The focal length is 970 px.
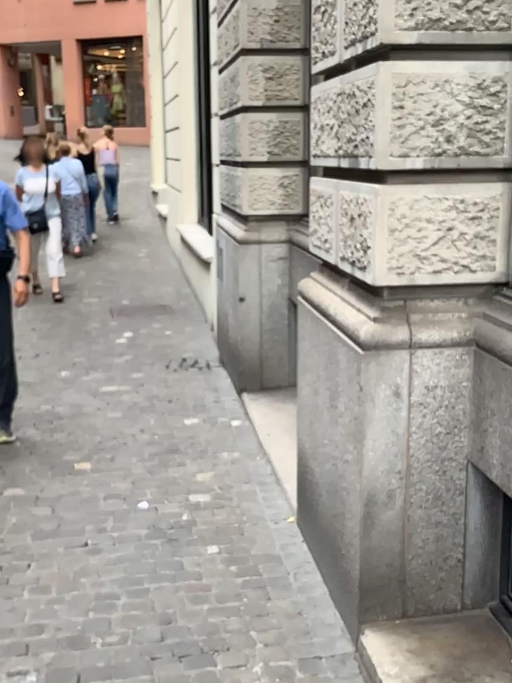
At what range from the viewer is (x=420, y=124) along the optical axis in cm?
262

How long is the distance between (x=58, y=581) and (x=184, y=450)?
1574mm

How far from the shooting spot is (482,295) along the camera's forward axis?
2.61m

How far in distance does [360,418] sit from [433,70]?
979 mm

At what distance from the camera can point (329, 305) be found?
3.13 metres

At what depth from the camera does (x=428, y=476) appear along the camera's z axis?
9.14ft

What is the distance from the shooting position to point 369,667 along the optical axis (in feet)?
8.74

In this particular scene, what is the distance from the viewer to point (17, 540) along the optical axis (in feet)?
12.4

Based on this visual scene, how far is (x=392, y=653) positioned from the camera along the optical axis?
2694 mm

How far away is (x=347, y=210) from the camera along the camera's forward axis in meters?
3.04

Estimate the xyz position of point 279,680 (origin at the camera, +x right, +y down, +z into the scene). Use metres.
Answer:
(0.07, 0.96, 2.72)

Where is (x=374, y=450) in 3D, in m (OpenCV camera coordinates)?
(0.34, 0.31, 2.75)

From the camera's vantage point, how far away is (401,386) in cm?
273

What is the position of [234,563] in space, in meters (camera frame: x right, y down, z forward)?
(-0.08, 0.82, 3.55)
